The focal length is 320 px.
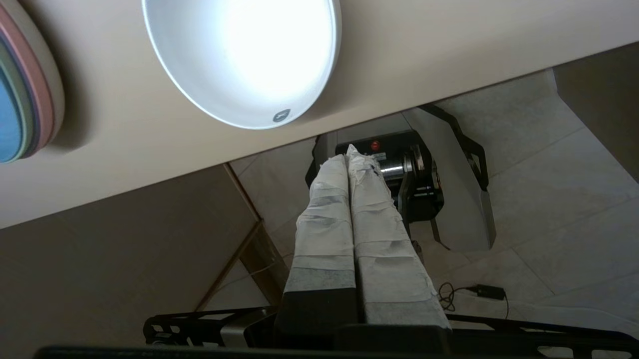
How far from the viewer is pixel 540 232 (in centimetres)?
126.5

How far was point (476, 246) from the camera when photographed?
1.074 metres

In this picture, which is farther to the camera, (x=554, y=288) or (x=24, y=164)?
(x=554, y=288)

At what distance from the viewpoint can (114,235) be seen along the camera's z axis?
40.99 inches

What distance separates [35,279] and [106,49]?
35.39 inches

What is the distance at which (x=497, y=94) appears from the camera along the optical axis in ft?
3.445

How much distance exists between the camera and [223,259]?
1.426 meters

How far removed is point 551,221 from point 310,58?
136.8 cm

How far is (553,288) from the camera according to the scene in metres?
1.388

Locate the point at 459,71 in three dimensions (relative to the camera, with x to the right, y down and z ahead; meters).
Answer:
(0.091, -0.073, 0.211)

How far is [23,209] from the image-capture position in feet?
1.543

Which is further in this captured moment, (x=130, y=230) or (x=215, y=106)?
(x=130, y=230)

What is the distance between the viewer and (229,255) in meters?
1.465

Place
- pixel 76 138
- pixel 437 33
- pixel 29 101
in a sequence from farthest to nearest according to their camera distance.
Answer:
pixel 76 138
pixel 29 101
pixel 437 33

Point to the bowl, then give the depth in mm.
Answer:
[239,55], 234 mm

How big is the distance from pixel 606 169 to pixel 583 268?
1.505ft

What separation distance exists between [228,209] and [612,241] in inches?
61.39

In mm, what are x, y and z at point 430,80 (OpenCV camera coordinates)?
(75, -69, 219)
